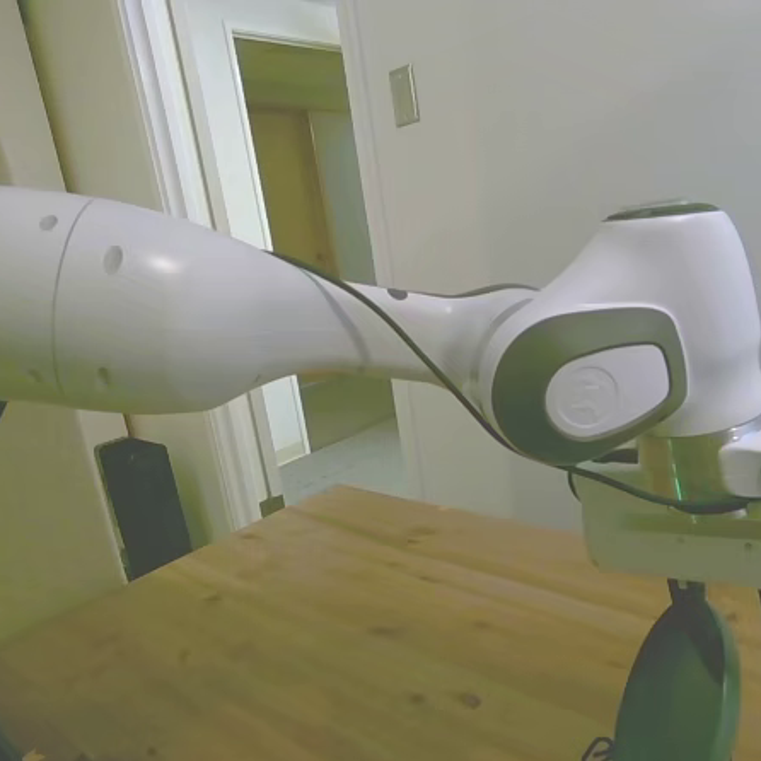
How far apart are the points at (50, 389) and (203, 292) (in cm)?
9.1
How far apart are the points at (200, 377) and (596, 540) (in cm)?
31.1
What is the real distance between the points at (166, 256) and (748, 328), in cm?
31.2
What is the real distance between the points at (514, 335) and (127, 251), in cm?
19.5
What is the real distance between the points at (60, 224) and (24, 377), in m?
0.07
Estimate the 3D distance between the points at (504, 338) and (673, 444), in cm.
12.5
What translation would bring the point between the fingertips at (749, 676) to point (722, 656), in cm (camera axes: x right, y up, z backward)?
-1.3, 0.9, -1.6
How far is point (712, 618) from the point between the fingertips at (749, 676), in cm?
5.0
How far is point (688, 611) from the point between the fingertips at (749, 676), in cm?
6.8
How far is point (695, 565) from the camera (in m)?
0.46
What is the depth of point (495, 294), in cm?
46.1
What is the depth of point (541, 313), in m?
0.37
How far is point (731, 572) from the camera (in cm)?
44.4
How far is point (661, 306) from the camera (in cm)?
36.7
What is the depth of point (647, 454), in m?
0.42
